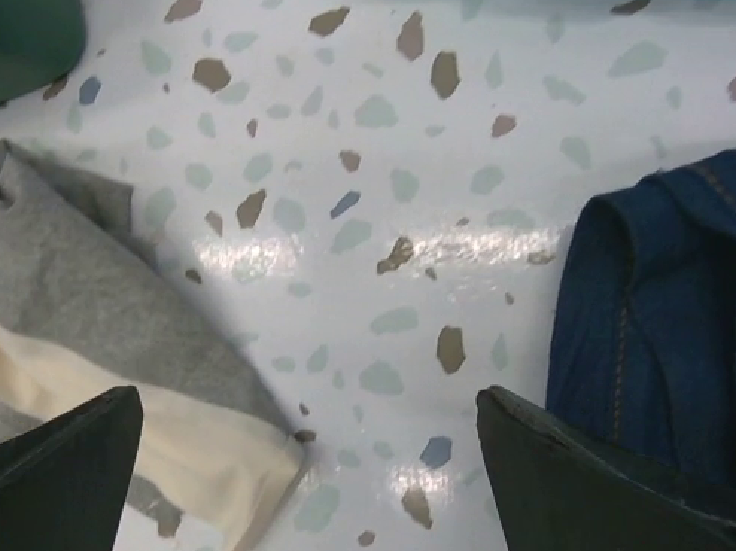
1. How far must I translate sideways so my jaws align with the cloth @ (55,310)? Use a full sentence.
The left-right offset of the cloth @ (55,310) with respect to the end effector is 4.5 inches left.
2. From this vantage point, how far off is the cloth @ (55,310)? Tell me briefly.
The depth of the cloth @ (55,310) is 10.4 inches.
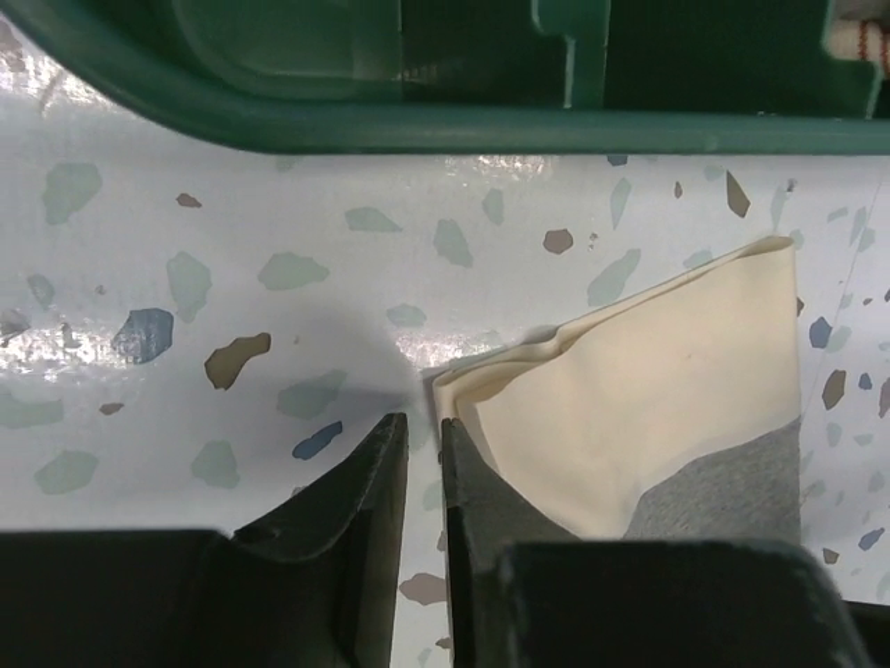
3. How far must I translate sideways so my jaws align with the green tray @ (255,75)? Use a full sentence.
The left-right offset of the green tray with respect to the end effector is 1.5 inches left.
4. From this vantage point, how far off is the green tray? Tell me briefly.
The depth of the green tray is 4.9 inches.
